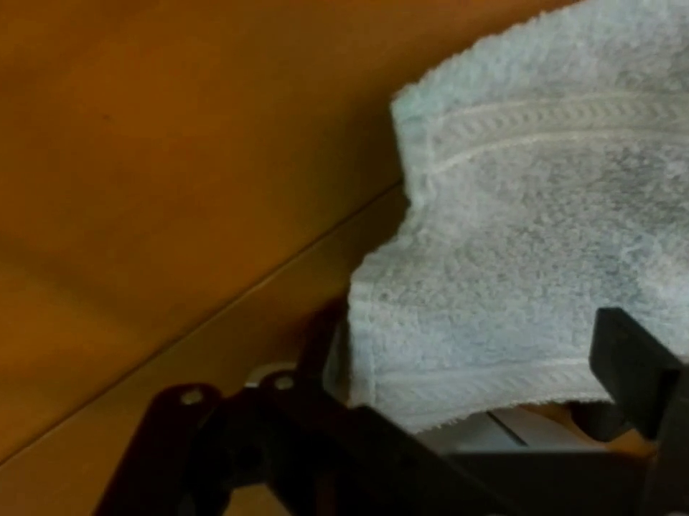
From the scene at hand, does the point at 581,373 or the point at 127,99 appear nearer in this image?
the point at 127,99

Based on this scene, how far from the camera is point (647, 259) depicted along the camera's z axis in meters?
0.175

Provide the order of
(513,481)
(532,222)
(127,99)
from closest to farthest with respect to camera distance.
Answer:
(513,481) < (127,99) < (532,222)

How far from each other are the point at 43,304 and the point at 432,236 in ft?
0.310

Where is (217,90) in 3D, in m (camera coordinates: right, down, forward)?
(-0.027, -0.036, 0.116)

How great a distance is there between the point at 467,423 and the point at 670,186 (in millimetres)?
104

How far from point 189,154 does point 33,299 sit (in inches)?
1.87

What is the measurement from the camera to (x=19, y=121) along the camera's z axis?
10.4 cm

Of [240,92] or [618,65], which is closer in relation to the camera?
[240,92]

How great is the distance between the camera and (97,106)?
0.108m

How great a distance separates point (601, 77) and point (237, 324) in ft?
0.400

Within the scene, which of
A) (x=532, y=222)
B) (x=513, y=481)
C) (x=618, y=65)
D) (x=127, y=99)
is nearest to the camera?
(x=513, y=481)

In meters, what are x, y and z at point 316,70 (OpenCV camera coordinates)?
(-0.006, -0.044, 0.123)

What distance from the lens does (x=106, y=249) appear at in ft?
0.403

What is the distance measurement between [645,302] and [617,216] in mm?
33

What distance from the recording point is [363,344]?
6.14 inches

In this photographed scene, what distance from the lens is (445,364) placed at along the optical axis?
0.162m

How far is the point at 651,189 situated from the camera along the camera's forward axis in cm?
16.7

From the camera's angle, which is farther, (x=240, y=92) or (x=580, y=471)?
(x=240, y=92)

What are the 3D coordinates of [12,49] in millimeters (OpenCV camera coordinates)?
(-59, -37, 98)

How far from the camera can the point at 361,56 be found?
126mm

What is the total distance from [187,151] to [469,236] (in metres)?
0.083

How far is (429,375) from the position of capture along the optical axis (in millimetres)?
160
